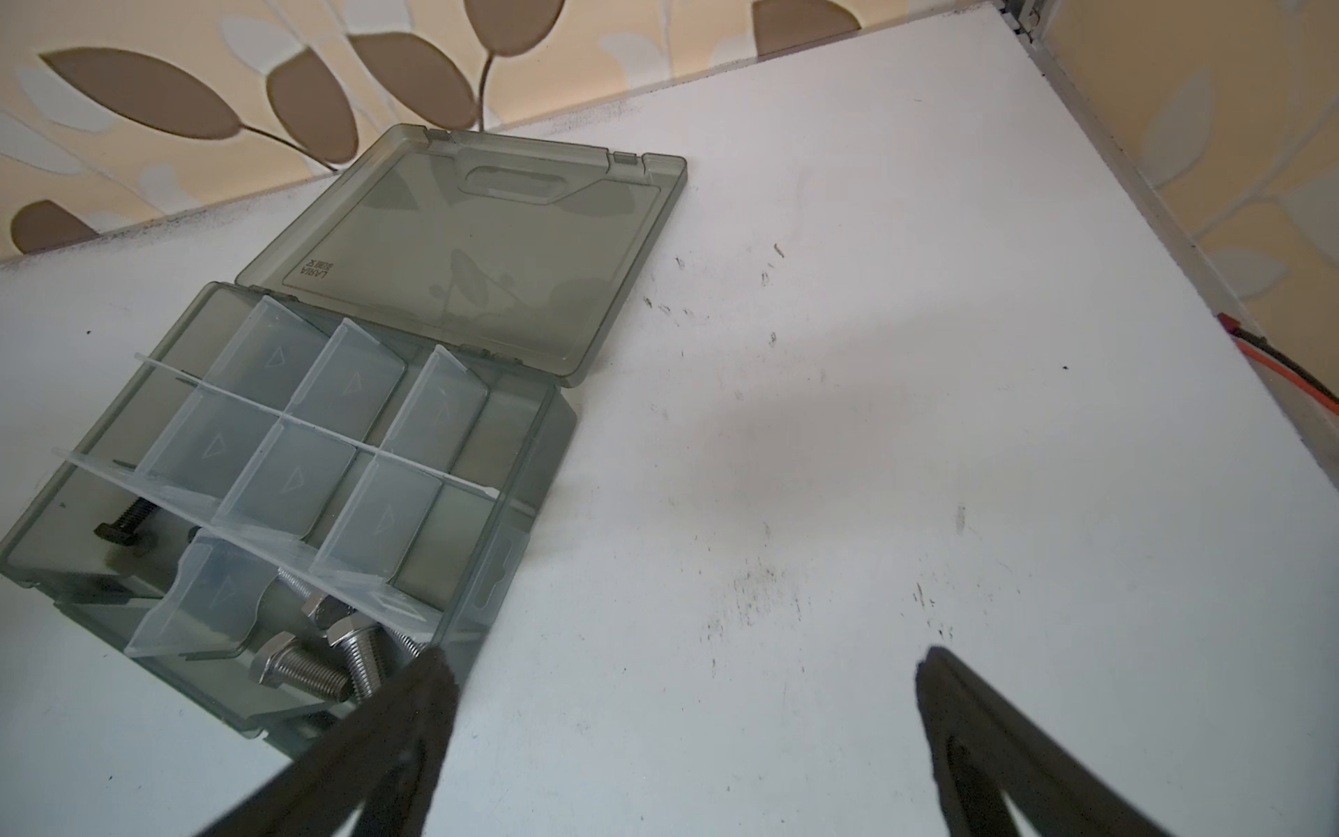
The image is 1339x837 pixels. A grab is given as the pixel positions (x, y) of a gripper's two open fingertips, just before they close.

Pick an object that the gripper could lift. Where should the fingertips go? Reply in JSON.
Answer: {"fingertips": [[476, 518], [558, 545]]}

